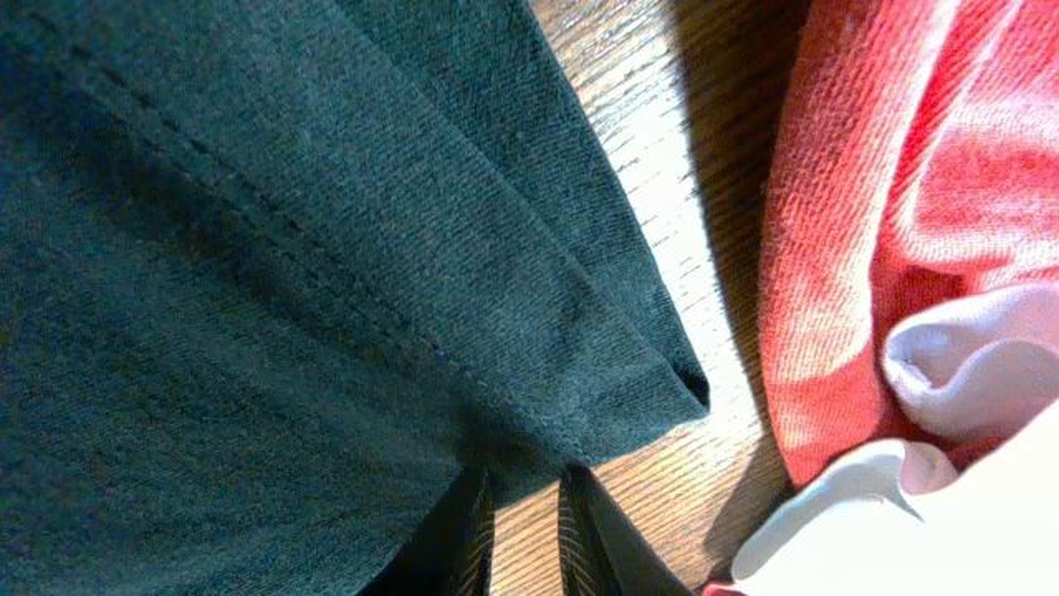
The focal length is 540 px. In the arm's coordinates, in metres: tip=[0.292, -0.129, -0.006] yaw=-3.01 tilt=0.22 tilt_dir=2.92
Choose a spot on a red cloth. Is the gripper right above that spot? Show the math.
Red cloth: pixel (914, 207)
Going straight down, the gripper lands at: (523, 493)
Gap right in the image ≈ 0.052 m
Gap up in the image ≈ 0.052 m
Image right, in the arm's axes = (cos(yaw), sin(yaw)) = (cos(-3.01), sin(-3.01)) = (-0.991, -0.131)
Image up, in the arm's axes = (-sin(yaw), cos(yaw)) = (0.131, -0.991)
Move = gap right · image right + gap up · image up = 0.052 · (-0.991, -0.131) + 0.052 · (0.131, -0.991) = (-0.045, -0.058) m
Goal = tip + move = (0.292, -0.129) + (-0.045, -0.058) = (0.247, -0.187) m
Length of the move = √((-0.045)² + (-0.058)²) = 0.073 m
Lined up (within 0.02 m)? 0.073 ≥ 0.02, so no
